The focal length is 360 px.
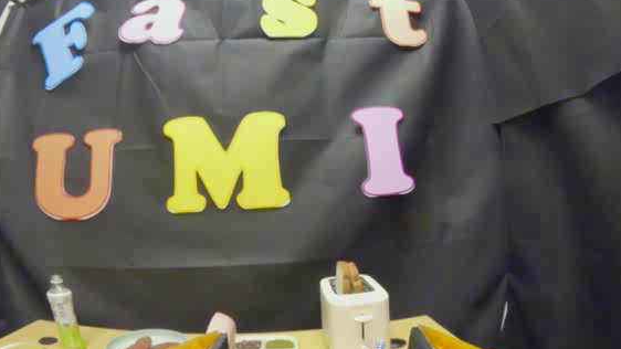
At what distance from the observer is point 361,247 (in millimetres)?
1002

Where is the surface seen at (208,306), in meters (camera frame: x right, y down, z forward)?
(-0.291, 0.420, 0.908)

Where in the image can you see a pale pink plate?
(220, 319)

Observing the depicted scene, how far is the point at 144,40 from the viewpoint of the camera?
1010 millimetres

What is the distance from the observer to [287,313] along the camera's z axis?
936 millimetres

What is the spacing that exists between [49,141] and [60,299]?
604mm

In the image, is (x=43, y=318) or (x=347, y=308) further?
(x=43, y=318)

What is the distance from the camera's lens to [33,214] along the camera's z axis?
857 millimetres

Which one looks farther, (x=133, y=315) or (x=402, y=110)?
(x=402, y=110)

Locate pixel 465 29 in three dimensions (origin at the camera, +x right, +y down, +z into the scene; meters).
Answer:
(0.577, -0.642, 1.150)

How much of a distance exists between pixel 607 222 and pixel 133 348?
1.118m

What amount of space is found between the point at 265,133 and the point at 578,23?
0.929m

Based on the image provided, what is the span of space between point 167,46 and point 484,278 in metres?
1.339

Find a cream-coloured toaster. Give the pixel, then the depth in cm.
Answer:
(355, 319), 62.0 cm

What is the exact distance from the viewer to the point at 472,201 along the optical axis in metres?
1.043

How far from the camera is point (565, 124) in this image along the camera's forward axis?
0.730 meters

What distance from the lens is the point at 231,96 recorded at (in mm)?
1026

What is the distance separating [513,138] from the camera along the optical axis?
0.989 metres
